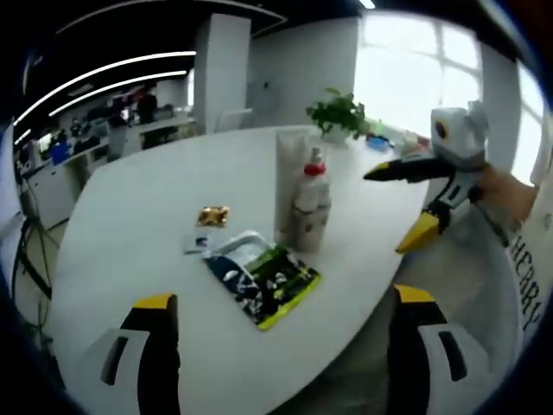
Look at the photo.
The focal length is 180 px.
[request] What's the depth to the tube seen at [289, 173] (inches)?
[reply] 9.5 in
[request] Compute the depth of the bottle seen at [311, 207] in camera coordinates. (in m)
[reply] 0.254 m
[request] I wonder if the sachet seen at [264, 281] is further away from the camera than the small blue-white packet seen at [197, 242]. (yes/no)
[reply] no
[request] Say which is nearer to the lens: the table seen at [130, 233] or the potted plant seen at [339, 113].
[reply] the table
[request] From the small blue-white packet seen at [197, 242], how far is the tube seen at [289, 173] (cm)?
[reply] 19.9 cm
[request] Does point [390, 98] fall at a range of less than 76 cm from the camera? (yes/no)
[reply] no
